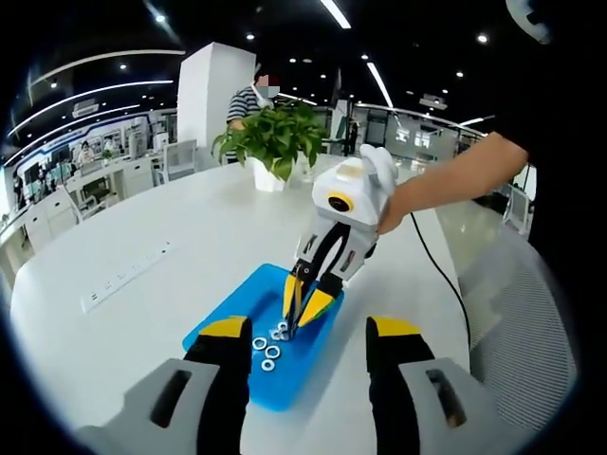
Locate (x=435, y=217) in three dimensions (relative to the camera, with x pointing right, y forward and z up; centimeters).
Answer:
(46.1, 61.5, 3.8)

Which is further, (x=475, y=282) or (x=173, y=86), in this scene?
(x=173, y=86)

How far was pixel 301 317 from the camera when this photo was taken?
0.197m

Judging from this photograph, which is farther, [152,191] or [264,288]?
[152,191]

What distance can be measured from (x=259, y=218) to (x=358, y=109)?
6183mm

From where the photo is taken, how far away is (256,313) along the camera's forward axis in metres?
0.254

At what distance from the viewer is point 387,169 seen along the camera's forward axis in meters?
0.172

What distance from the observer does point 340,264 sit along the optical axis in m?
0.211

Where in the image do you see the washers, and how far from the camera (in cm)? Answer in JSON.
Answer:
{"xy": [266, 347], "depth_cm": 21.0}

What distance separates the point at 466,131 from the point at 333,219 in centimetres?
660.9

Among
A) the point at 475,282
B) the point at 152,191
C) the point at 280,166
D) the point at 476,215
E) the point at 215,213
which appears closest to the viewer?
the point at 475,282

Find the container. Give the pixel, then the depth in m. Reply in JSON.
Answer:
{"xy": [243, 298], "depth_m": 0.237}

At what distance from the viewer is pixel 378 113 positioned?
5.070m

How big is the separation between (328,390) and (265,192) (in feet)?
2.111

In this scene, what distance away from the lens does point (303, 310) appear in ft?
0.679

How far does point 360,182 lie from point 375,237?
0.231 ft

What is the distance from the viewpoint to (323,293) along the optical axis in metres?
0.200

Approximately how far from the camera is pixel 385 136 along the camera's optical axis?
17.448 ft

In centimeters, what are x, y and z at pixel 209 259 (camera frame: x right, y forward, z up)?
(-19.0, 35.2, -6.0)
